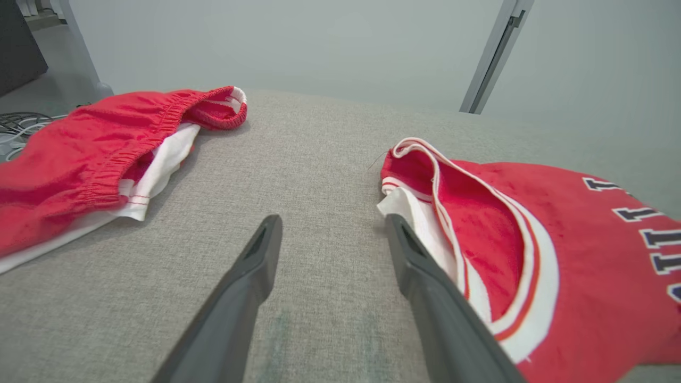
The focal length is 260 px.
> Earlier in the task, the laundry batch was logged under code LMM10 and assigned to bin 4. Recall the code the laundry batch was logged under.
The laundry batch was logged under code LMM10.
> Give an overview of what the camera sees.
Two red and white pieces of clothing lie on a grey, fabric-like surface, one on the left and one on the right. Two dark gripper fingers reach in from the bottom, and pale panels stand behind the surface. Some cables and a dark object are visible at the left edge.
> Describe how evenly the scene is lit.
The scene is lit brightly and fairly evenly, with only soft shadows.
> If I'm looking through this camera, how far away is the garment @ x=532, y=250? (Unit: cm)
It's about 14.4 cm away.
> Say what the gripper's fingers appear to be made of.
They look like they are made of dark grey plastic.
